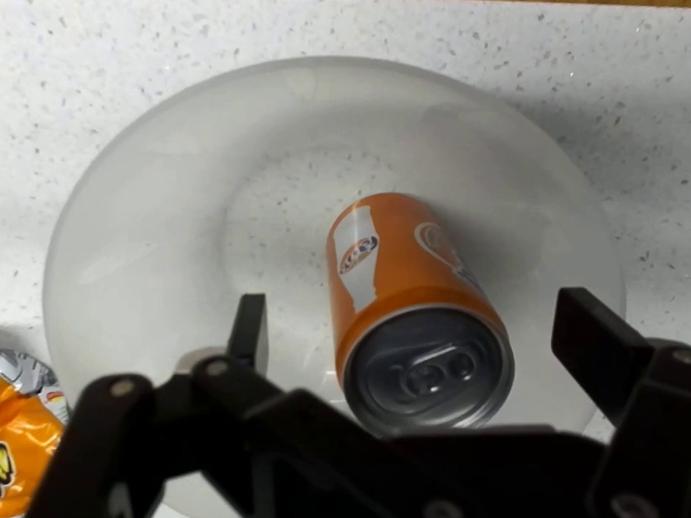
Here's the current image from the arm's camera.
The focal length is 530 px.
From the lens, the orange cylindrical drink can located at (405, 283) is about 17.2cm away.
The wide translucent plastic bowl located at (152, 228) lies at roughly 22.3cm from the camera.
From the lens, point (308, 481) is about 8.4cm away.
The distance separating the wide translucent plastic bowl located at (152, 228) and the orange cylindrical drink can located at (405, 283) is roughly 11.6cm.
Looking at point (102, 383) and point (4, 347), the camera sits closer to point (102, 383).
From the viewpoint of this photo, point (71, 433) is 9.0cm away.
